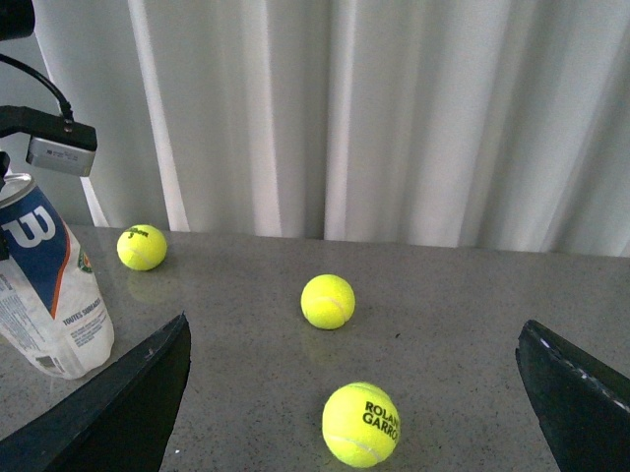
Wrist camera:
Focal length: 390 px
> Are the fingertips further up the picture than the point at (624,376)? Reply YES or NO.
YES
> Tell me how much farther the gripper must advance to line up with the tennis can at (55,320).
~20.1 cm
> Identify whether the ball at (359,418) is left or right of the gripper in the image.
Right
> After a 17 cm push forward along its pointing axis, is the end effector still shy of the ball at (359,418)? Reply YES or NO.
NO
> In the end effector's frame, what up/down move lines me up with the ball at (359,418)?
Down: 21.5 cm
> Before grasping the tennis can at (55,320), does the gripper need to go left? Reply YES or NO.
YES
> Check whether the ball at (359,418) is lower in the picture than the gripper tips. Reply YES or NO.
YES
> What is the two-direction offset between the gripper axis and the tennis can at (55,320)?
Left: 25.2 cm, then down: 17.6 cm
